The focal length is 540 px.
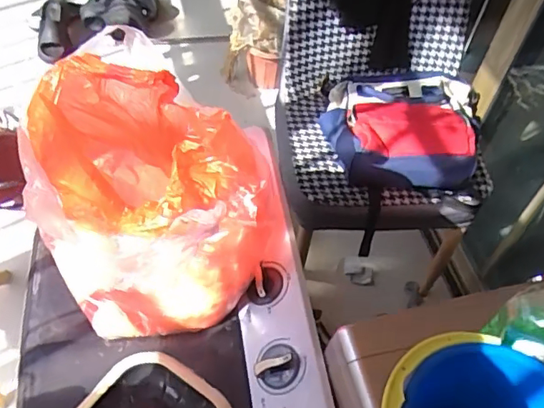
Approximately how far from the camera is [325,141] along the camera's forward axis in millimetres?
1191

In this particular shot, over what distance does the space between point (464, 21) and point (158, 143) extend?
0.821 meters

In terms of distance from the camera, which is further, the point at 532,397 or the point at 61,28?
the point at 61,28

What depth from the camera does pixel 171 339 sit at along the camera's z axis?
675mm

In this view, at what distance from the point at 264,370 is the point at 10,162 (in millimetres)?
1284

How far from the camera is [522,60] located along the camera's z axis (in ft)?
4.168

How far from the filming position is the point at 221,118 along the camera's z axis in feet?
2.112

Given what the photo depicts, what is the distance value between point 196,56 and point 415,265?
1107 millimetres

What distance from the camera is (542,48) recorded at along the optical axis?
1.214 metres

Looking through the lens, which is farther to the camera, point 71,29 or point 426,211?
point 71,29

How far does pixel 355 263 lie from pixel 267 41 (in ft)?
2.399

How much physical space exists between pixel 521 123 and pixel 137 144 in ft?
3.262

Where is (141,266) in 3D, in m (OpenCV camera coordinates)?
(-0.136, 0.065, 0.559)

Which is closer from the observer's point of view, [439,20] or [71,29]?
[439,20]

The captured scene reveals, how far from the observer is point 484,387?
0.449 m

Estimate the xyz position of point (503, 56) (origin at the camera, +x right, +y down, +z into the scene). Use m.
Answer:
(0.498, -0.318, 1.164)

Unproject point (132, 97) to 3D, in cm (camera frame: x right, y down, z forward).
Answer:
(-18.0, -13.7, 69.8)

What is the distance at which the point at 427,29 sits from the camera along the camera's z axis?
123.7cm

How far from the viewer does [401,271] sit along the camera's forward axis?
4.930 feet

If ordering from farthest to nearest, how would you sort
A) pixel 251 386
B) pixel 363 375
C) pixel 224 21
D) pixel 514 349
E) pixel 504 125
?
pixel 224 21, pixel 504 125, pixel 251 386, pixel 363 375, pixel 514 349

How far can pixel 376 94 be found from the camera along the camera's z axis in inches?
49.62

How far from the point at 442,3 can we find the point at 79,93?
0.848 metres

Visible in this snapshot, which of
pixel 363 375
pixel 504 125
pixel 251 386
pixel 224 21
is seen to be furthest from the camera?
pixel 224 21
